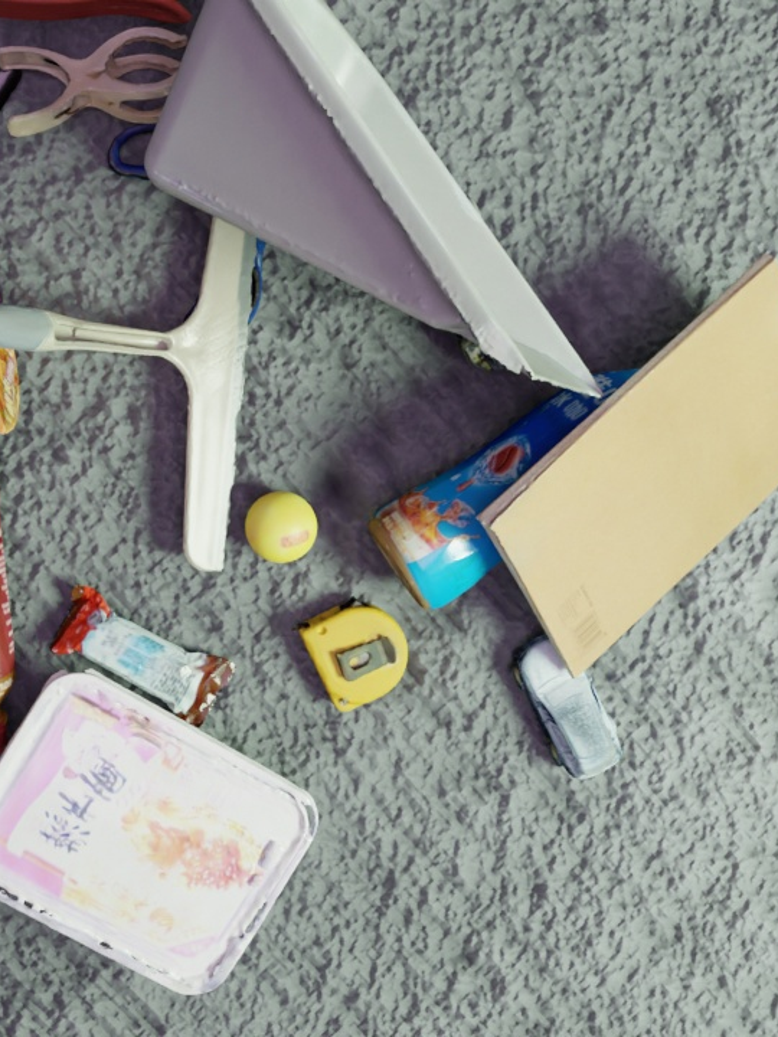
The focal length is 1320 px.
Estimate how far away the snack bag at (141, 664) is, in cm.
75.1
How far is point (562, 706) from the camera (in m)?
0.763
